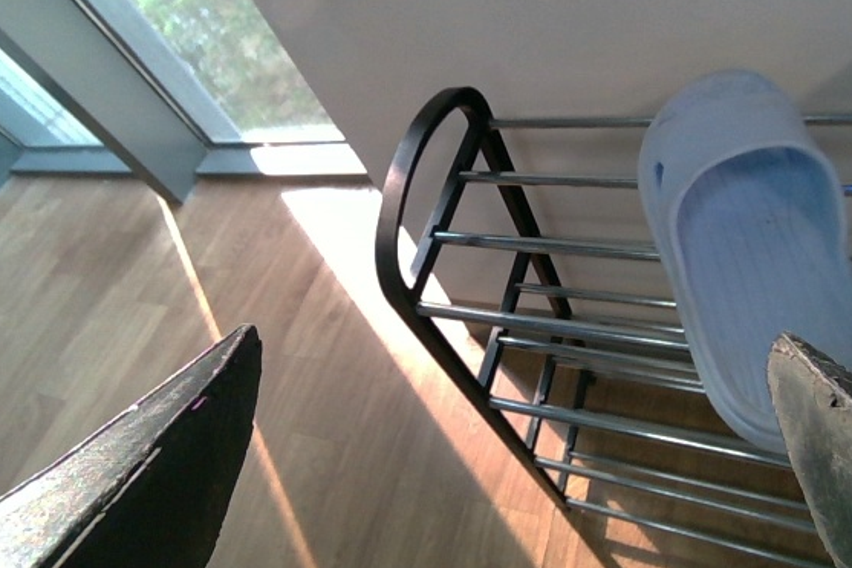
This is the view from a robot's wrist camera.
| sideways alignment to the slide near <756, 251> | right 144 mm |
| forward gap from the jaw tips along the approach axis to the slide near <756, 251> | 190 mm |
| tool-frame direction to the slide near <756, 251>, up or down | down |
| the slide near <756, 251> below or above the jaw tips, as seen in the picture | above |
